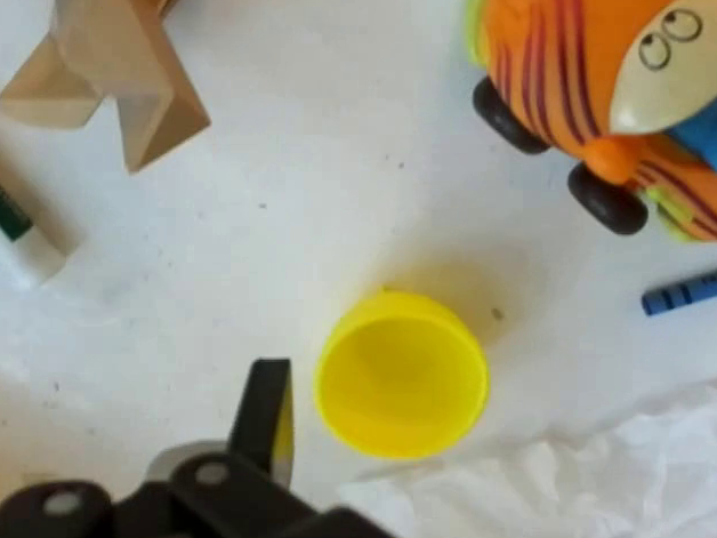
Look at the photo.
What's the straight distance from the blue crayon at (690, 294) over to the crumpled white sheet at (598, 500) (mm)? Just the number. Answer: 91
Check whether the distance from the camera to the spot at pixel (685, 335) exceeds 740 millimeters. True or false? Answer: false
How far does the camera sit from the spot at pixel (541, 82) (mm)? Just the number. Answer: 220
